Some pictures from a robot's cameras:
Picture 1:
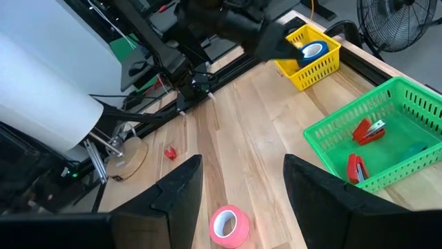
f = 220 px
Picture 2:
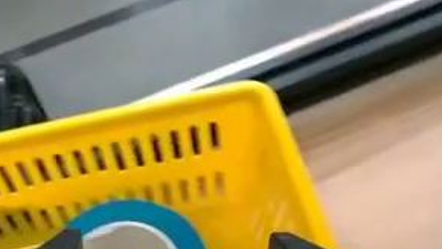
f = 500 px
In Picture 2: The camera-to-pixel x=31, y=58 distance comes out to 159.8 cm.
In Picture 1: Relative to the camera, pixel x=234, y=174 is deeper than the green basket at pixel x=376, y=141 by 11.5 cm.
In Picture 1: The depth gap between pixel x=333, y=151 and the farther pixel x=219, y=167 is 12.2 cm.
